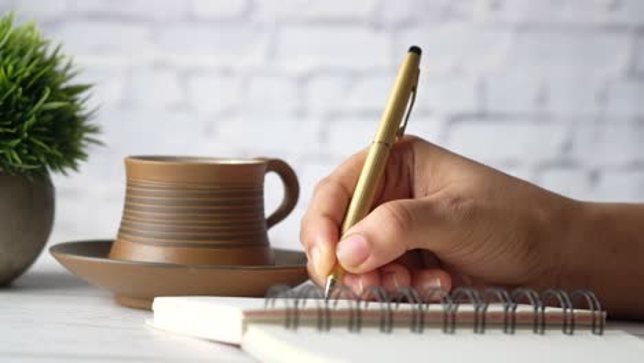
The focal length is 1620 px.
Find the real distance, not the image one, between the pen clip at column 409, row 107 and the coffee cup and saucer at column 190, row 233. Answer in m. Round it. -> 0.14 m or so.
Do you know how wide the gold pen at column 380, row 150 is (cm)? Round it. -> Maybe 1 cm.
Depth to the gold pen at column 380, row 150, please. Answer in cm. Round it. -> It's 88 cm away.
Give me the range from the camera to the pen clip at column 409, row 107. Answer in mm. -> The pen clip at column 409, row 107 sits about 904 mm away.
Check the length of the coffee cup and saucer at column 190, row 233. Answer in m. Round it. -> I'd guess 0.13 m.
